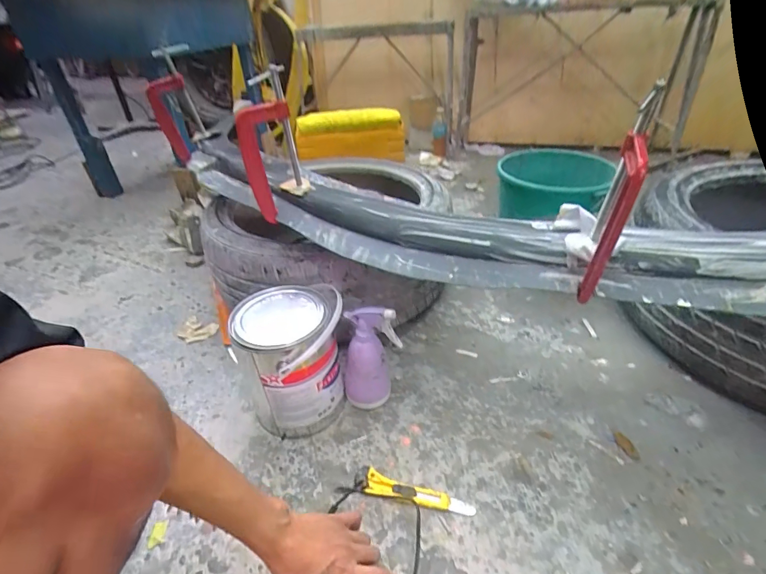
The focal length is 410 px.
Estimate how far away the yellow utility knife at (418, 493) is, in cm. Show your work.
Edges: (364, 475), (475, 515)
Real span across the line of sight ~ 17.4 cm
Span in the image = sqrt((475 - 364)**2 + (515 - 475)**2) = 118 px
Distance from the camera = focal length * real span / span in the image = 410 * 17.4 / 118 = 60.5 cm
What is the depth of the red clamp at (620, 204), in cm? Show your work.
Edges: (663, 78), (584, 303)
Real span across the line of sight ~ 27.1 cm
Span in the image = sqrt((663 - 584)**2 + (303 - 78)**2) = 238 px
Distance from the camera = focal length * real span / span in the image = 410 * 27.1 / 238 = 46.7 cm
